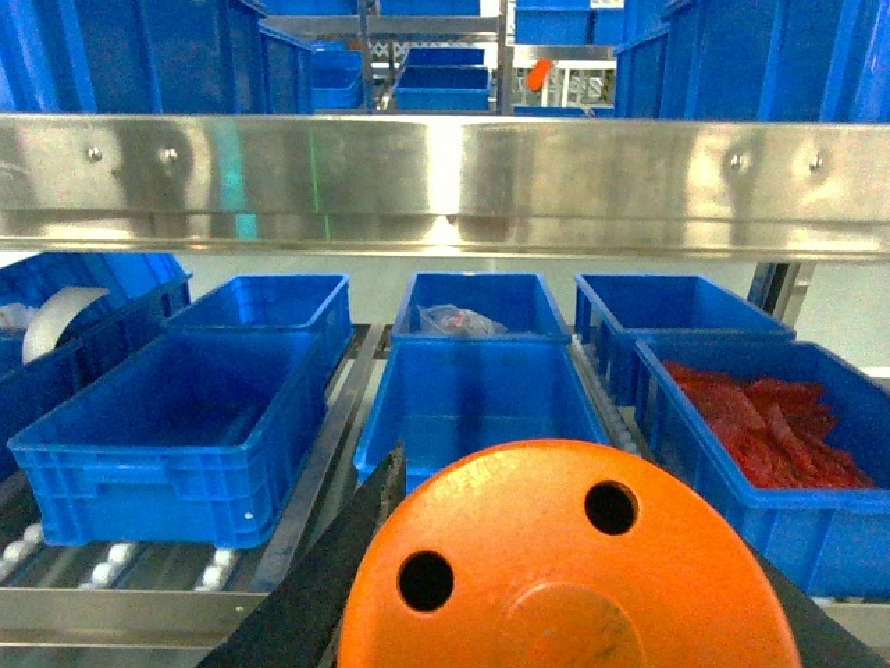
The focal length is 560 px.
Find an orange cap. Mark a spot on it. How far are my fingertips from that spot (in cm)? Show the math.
Where the fingertips would meet: pixel (504, 473), depth ≈ 10.1 cm
Orange cap: pixel (556, 571), depth ≈ 6.9 cm
Forward = object depth - fingertip depth = 6.9 - 10.1 = -3.2 cm
Right of the fingertips ≈ 0.4 cm
Down from the fingertips ≈ 0.5 cm
Straight-line distance = √(forward² + right² + down²) = √((-3.2)² + 0.4² + 0.5²) = 3.3 cm
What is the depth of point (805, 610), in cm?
6.5
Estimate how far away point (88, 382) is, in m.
1.081
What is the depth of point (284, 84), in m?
1.014
